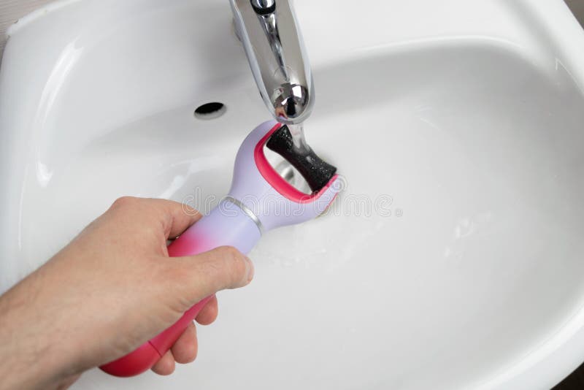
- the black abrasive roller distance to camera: 17.7 inches
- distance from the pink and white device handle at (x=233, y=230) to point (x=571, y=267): 7.0 inches
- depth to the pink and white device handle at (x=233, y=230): 16.4 inches
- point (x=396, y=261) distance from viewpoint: 17.6 inches
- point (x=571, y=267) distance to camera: 15.7 inches
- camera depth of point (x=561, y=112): 17.0 inches
